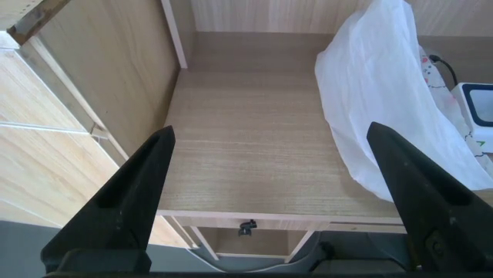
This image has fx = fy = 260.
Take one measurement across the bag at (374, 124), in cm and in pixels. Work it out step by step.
Actual size ~ 21.9 cm
Opposite edges: (336, 144), (444, 88)
Apparent size = sqrt((444 - 336)**2 + (144 - 88)**2) = 122 px
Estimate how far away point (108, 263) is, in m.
0.065
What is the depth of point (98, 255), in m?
0.066
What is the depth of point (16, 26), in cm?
22.1
